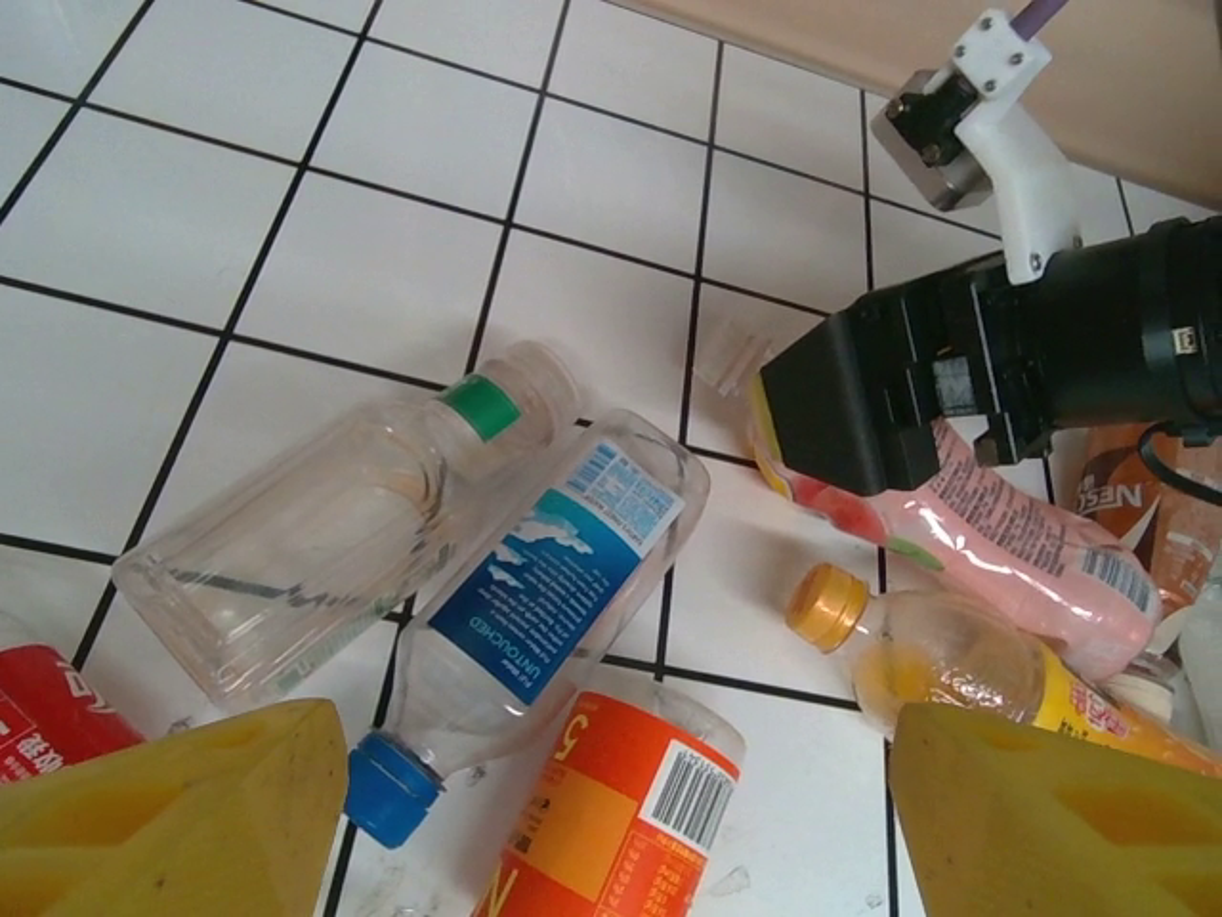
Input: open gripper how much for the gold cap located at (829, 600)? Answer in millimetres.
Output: About 24 mm across.
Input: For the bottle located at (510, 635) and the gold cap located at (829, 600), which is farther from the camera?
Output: Looks like the gold cap.
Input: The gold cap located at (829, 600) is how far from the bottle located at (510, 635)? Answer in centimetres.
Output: Straight line: 12.2 cm.
